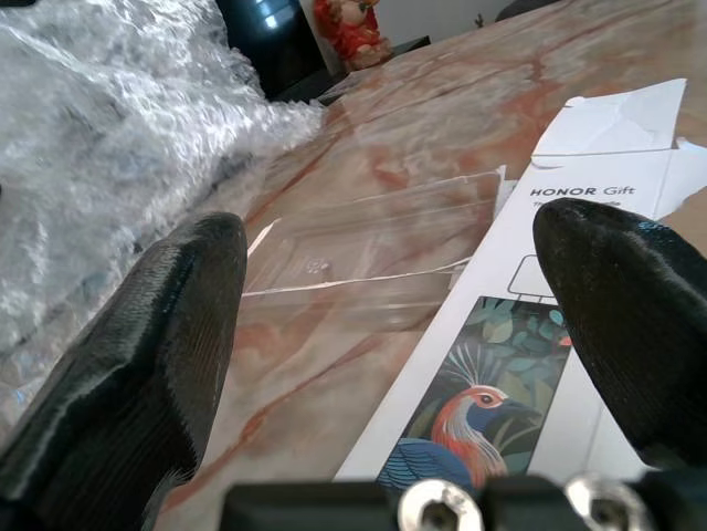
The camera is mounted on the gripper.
Q1. Okay, the surface at x=312, y=268 versus the surface at x=526, y=132: which one's closer to the camera? Format: JSON
A1. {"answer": "surface at x=312, y=268"}

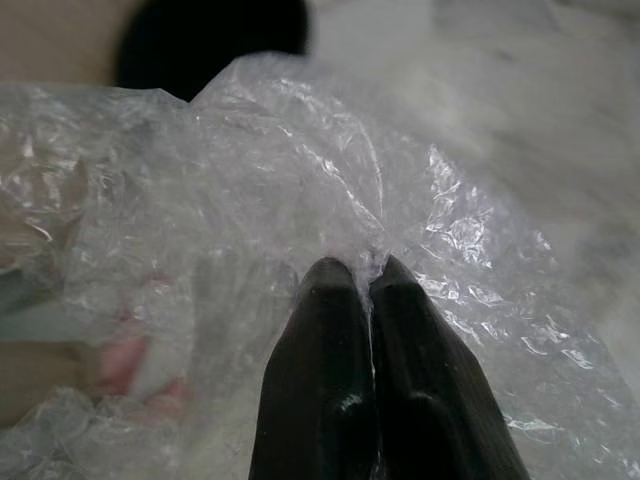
Q2. Okay, the surface at x=409, y=172 versus the surface at x=339, y=274: which one's closer to the camera? Format: JSON
A2. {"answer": "surface at x=339, y=274"}

